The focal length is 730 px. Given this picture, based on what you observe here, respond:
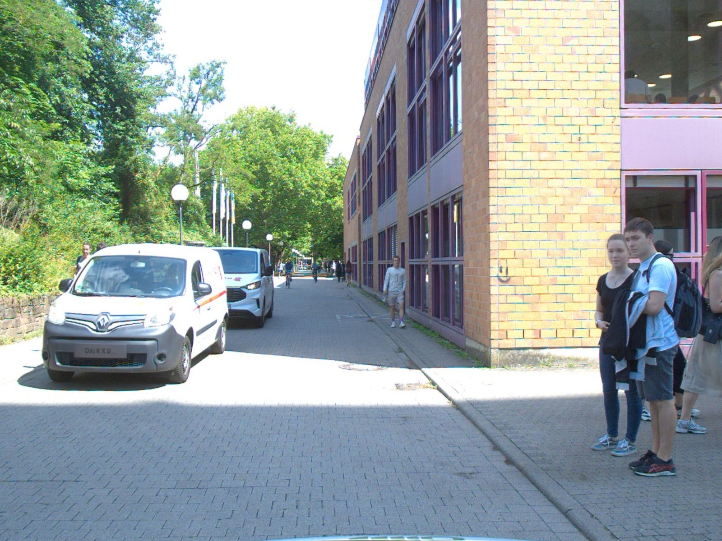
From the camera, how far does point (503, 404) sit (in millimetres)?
8173

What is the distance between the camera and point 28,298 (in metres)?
14.7

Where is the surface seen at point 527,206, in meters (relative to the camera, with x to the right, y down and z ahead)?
(2.47, -0.91, 10.75)

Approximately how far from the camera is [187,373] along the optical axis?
980 cm

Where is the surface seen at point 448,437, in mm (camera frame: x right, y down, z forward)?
(820, 1498, 6840)

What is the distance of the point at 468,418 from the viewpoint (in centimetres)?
763

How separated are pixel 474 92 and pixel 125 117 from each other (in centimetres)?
2576

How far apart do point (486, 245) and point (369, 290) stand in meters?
26.7

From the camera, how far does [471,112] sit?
470 inches

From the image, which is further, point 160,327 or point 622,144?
point 622,144

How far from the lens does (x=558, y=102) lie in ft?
35.3

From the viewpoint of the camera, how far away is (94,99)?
33432 mm

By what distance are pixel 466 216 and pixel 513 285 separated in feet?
7.06

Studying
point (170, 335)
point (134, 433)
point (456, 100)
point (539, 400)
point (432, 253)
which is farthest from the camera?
point (432, 253)

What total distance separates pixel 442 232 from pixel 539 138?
5.32 meters

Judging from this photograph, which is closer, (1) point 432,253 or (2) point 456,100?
(2) point 456,100

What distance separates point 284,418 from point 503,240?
4.67 meters

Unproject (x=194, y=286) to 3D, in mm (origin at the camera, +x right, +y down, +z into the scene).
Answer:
(-2338, 218, 10266)

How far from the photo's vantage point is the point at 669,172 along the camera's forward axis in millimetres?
10882

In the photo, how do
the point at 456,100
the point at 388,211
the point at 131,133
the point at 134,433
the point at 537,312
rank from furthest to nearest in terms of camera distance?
the point at 131,133 > the point at 388,211 > the point at 456,100 > the point at 537,312 > the point at 134,433

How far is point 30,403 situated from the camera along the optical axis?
8.28 meters

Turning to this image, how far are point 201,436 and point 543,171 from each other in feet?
21.2

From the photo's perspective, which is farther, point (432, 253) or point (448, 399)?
point (432, 253)
